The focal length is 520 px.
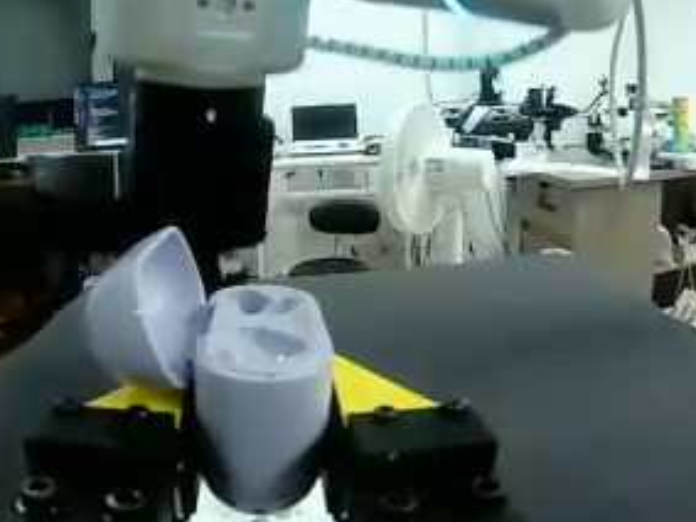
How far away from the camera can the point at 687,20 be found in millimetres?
2526

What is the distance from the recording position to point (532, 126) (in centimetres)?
174.9

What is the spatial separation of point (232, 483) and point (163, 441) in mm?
22

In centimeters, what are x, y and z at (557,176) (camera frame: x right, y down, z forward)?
(64.8, -23.2, 148.7)

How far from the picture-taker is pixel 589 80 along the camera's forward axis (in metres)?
2.60

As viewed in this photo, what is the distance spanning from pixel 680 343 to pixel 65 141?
113.66 inches

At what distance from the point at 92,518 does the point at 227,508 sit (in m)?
0.23

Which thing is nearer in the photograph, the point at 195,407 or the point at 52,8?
the point at 195,407

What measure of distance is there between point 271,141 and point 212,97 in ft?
0.12

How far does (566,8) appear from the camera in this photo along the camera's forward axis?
0.601 feet

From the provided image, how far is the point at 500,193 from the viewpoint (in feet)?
6.45

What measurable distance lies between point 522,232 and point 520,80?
46.75 inches

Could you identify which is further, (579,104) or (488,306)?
(579,104)

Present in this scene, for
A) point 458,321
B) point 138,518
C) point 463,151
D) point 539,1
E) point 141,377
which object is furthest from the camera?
point 463,151

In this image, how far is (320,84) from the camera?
268.3 centimetres

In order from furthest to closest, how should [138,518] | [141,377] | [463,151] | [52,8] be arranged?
[52,8] → [463,151] → [141,377] → [138,518]

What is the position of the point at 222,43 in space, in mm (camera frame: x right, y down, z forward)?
(-47, -82, 179)

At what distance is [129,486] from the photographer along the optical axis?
0.243 ft

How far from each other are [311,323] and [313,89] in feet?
9.02

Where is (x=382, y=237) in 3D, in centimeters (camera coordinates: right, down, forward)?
(15.6, -10.4, 235.4)

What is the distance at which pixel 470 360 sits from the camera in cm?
45.0

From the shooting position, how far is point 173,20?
0.561ft
